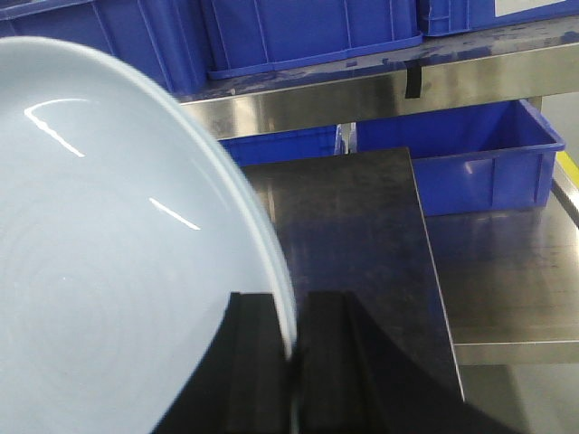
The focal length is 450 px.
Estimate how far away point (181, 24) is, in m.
0.657
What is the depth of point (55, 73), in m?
0.140
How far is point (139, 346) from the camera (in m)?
0.157
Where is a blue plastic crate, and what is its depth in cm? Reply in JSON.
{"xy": [272, 35], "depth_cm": 71.0}
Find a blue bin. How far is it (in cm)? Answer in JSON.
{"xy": [443, 17], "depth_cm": 68.1}
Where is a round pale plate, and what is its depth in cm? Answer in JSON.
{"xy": [133, 226], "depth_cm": 15.9}
